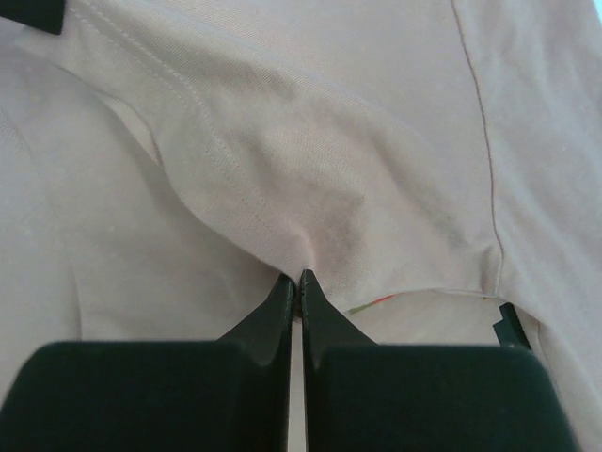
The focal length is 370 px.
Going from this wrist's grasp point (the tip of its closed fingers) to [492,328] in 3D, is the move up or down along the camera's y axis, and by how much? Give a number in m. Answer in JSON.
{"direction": "down", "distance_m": 0.032}

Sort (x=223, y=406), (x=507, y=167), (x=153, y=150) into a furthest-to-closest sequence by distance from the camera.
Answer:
(x=507, y=167)
(x=153, y=150)
(x=223, y=406)

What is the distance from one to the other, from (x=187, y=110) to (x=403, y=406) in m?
0.138

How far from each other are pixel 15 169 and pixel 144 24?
101mm

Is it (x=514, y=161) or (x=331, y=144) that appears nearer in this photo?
(x=331, y=144)

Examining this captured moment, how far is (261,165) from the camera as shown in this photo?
0.485 feet

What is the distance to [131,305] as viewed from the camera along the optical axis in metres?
0.175

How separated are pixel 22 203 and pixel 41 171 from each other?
0.017 meters

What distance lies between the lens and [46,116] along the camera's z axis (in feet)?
0.569

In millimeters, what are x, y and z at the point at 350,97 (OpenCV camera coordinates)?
(22, -59, 165)

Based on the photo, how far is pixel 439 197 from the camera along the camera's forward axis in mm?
175

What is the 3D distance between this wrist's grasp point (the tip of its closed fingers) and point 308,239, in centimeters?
1.7

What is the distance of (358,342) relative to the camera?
3.21 inches

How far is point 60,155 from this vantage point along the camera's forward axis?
0.174m

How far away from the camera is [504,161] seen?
194mm

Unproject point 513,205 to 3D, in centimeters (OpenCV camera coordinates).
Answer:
(11.0, -1.3, 19.0)

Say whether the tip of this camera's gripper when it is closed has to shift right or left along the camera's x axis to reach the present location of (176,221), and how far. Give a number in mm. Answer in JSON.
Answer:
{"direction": "left", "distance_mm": 59}

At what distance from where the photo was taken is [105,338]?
173 mm

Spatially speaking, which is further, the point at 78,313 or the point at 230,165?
the point at 78,313

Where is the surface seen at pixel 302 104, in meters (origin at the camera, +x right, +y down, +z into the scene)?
(0.000, -0.052, 0.153)

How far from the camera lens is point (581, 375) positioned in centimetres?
18.6

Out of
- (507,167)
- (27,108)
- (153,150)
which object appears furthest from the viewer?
(507,167)

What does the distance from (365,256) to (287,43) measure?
0.104m

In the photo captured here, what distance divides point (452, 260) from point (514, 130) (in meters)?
0.081

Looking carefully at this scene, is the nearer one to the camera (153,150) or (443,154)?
(153,150)

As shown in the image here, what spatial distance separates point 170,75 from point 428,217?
0.126 metres

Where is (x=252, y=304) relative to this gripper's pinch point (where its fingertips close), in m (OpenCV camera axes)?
(-0.022, 0.017, 0.031)
